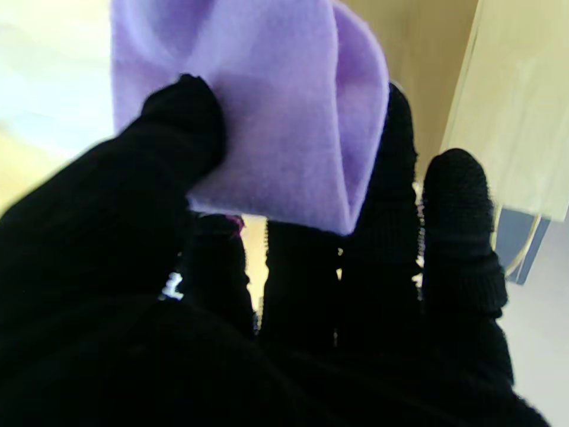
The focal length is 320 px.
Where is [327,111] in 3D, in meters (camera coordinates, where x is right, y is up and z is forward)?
(0.011, 0.027, 0.085)

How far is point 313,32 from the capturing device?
8.1 cm

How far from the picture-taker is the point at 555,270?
560mm

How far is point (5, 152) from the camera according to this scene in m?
0.483

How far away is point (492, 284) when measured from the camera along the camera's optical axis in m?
0.104

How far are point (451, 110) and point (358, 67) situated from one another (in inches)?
2.86

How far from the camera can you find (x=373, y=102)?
0.090 metres

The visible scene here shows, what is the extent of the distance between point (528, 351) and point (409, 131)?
27.53 inches

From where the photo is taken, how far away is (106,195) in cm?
6.2

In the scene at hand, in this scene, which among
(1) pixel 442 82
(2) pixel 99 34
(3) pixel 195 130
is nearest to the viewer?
(3) pixel 195 130

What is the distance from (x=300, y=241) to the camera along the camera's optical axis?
0.100 meters

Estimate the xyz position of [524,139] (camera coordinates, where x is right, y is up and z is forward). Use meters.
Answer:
(0.146, 0.045, 0.192)

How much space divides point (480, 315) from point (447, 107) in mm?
88

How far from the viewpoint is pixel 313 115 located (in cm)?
8.6

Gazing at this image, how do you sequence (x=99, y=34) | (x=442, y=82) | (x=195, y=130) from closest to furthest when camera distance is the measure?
(x=195, y=130)
(x=442, y=82)
(x=99, y=34)

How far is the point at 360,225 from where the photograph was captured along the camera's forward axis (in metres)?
0.097

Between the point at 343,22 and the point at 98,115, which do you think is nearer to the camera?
the point at 343,22

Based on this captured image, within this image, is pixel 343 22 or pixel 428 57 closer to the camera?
pixel 343 22

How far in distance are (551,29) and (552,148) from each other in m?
0.073

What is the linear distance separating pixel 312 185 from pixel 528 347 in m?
0.711

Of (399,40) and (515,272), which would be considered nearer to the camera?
(399,40)

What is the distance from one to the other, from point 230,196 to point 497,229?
1.955 ft

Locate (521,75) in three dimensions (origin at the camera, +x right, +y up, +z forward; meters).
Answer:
(0.133, 0.077, 0.176)
